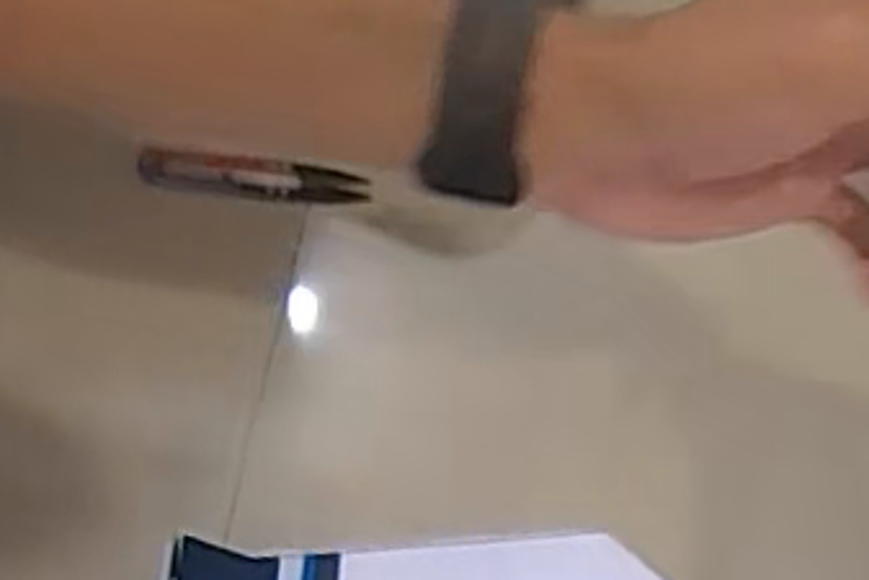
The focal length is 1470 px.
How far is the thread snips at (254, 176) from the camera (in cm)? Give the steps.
Endpoints: (136, 167), (372, 191)
Physical span ≈ 12.2 cm
Apparent span = sqrt((372 - 136)^2 + (191 - 167)^2) = 237 px
Distance from the camera = focal length * physical span / apparent span = 1470 * 12.2 / 237 = 75.7 cm
